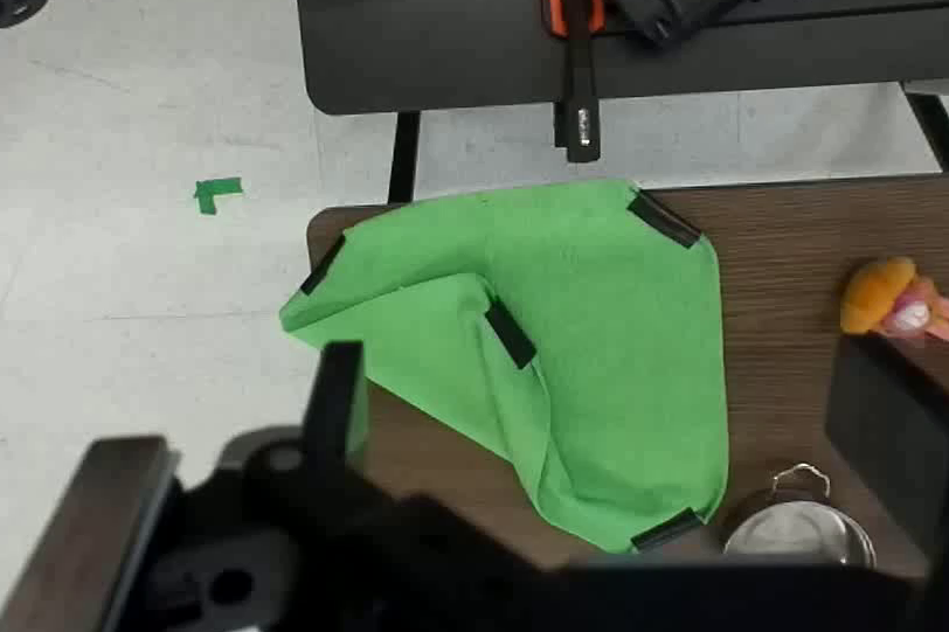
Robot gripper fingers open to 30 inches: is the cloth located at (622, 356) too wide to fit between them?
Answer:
No
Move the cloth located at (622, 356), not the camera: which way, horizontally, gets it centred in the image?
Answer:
left
